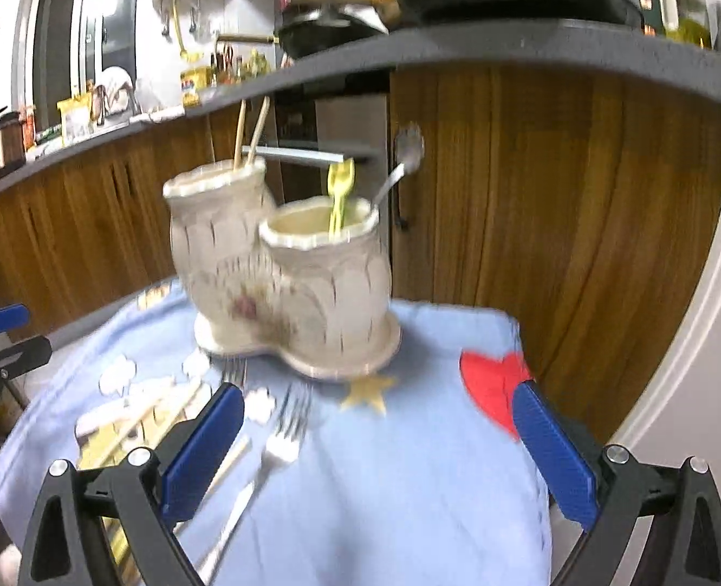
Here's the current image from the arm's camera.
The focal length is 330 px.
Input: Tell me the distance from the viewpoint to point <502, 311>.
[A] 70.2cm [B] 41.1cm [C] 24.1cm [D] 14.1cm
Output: B
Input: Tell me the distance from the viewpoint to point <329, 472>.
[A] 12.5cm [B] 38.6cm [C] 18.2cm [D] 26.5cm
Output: C
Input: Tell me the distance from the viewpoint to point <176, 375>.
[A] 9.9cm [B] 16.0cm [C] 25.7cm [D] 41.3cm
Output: C
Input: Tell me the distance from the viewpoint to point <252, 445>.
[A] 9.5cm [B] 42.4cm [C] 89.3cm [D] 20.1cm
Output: D
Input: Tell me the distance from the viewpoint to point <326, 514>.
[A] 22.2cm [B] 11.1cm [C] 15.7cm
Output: C
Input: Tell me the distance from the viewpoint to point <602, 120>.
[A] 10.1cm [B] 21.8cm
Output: B
